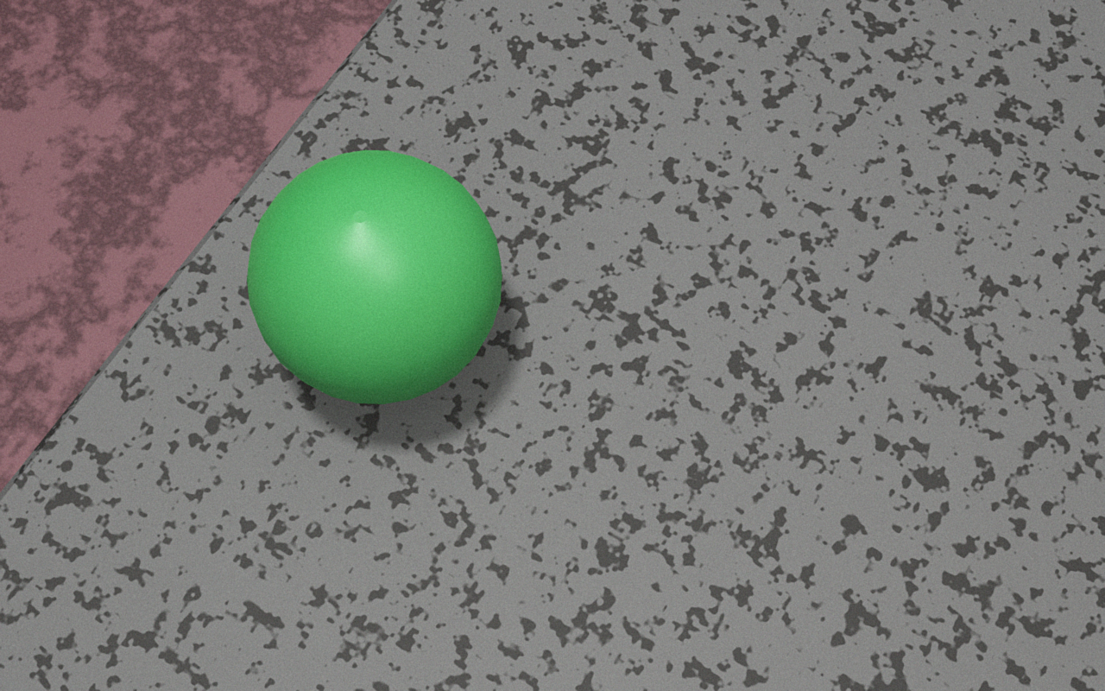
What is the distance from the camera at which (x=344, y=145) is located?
264mm

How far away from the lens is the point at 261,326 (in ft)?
0.732

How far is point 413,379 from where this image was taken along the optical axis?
22.1 centimetres

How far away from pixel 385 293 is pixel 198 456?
51 mm

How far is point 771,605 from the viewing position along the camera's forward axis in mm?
230

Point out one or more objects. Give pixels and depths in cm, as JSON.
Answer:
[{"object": "ball", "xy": [374, 276], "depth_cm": 21.1}]

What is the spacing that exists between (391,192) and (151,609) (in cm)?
7.7

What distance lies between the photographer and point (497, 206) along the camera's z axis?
0.258 m

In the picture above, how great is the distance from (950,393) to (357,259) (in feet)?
0.336

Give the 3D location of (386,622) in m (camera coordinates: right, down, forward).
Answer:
(-0.026, 0.043, 0.229)

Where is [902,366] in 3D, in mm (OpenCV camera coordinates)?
(59, 4, 246)

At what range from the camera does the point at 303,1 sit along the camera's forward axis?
141.8 cm

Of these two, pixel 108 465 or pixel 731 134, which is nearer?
pixel 108 465

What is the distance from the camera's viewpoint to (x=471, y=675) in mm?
225

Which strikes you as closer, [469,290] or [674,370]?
[469,290]

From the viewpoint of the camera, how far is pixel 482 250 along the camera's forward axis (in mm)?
221

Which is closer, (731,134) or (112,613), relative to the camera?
(112,613)
